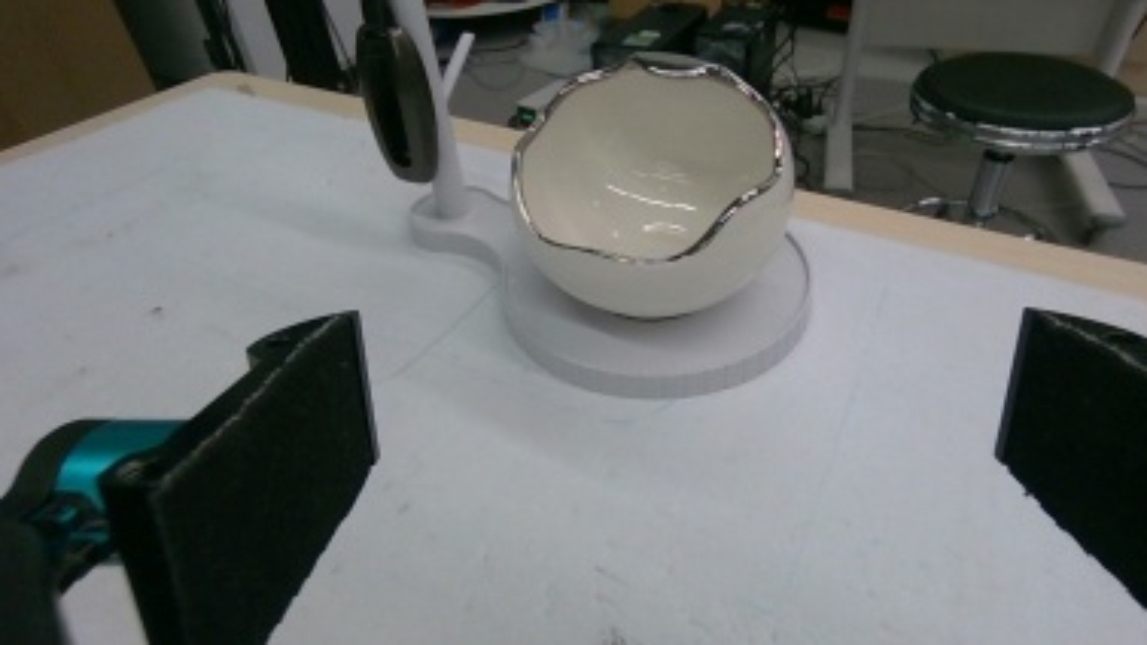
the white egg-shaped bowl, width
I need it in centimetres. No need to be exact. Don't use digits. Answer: thirteen centimetres
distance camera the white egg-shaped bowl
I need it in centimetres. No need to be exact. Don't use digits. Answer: thirty-seven centimetres
